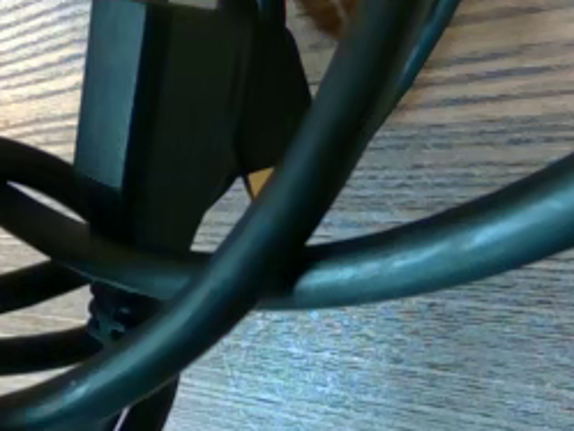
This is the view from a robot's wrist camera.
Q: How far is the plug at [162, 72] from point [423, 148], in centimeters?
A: I get 5.1 cm.
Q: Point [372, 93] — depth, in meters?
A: The depth is 0.070 m.
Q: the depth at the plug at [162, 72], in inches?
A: About 3.5 in from the camera.
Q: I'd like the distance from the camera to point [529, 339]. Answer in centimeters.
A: Maybe 12.7 cm.
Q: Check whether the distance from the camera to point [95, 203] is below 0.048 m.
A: no
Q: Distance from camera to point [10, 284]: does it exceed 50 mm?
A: yes
